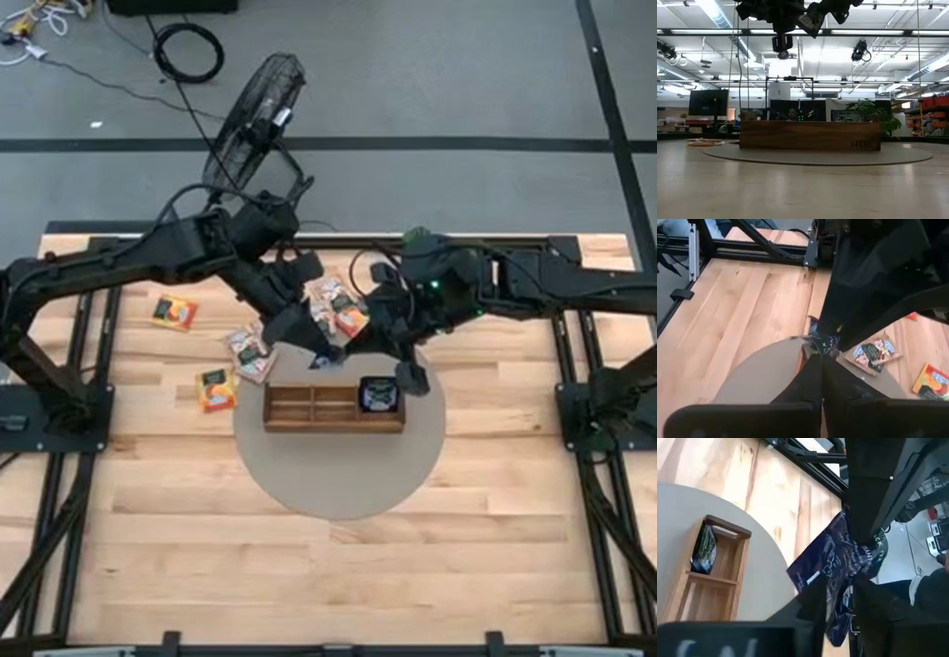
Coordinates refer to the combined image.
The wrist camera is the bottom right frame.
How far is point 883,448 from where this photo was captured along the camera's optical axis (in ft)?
0.30

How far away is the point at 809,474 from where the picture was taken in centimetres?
60.7

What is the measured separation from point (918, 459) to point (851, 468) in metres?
0.04

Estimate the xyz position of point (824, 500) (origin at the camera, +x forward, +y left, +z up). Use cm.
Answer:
(63.1, -7.1, 15.1)

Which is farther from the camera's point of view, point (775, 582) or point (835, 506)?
point (835, 506)

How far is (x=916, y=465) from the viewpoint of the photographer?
0.326 ft

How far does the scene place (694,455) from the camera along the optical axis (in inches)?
14.64

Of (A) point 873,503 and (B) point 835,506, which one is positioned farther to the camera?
(B) point 835,506

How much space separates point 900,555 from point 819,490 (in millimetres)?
2655

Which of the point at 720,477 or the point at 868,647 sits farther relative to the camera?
the point at 720,477

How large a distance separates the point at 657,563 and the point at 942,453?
0.34 meters

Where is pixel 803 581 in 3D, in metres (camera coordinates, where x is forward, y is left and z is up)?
(0.142, -0.001, -0.025)

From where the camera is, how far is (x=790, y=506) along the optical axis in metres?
0.51

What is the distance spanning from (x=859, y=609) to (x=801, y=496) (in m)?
0.49

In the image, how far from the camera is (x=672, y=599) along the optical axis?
25.1 centimetres

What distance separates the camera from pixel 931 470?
0.347 ft

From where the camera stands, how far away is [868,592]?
0.08 meters

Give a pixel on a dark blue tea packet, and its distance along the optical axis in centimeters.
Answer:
[830,569], 12.6 centimeters
